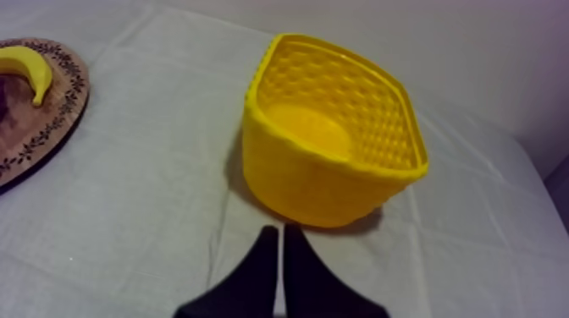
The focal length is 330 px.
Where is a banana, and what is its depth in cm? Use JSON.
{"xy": [27, 67], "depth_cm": 29.5}
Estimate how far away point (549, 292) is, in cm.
37.1
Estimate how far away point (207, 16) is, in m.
0.578
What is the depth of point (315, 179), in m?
0.263
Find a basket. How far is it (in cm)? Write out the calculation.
Location: (329, 173)
Endpoints: (245, 100), (417, 180)
Apparent size = sqrt((417 - 245)**2 + (180 - 100)**2) = 190 px
Real size ~ 15.9 cm
Depth = focal length * real size / apparent size = 330 * 15.9 / 190 = 27.6 cm
